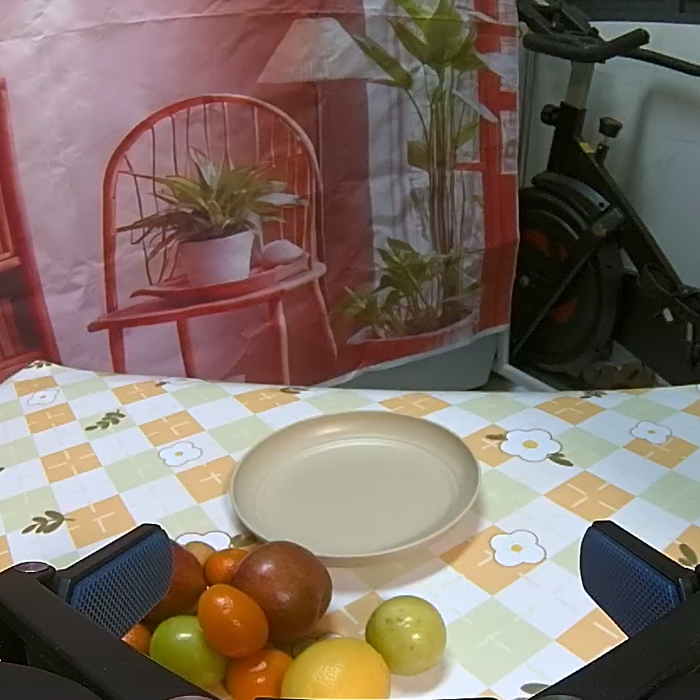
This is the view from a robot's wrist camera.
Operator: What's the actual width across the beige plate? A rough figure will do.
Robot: My estimate is 196 millimeters.
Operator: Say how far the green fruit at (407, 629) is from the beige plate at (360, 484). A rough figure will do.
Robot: Around 192 millimeters, point to point.
